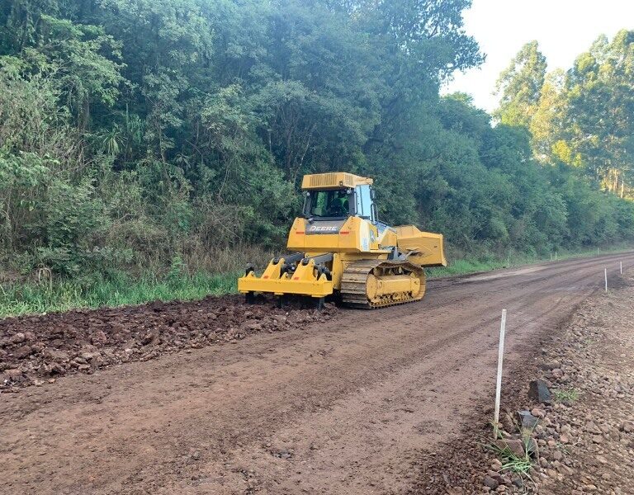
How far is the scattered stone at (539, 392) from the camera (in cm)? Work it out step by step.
Edges: (539, 378), (539, 403)
True span ≈ 27.0 cm
Span in pixels = 403 − 378 = 25 px
Focal length ≈ 460 px
Distance from the camera = focal length × true span ÷ span in pixels = 460 × 27.0 ÷ 25 = 496.8 cm
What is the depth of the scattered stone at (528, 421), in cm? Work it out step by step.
Edges: (515, 418), (538, 418)
True span ≈ 20.4 cm
Span in pixels = 538 − 515 = 23 px
Distance from the camera = focal length × true span ÷ span in pixels = 460 × 20.4 ÷ 23 = 408.0 cm
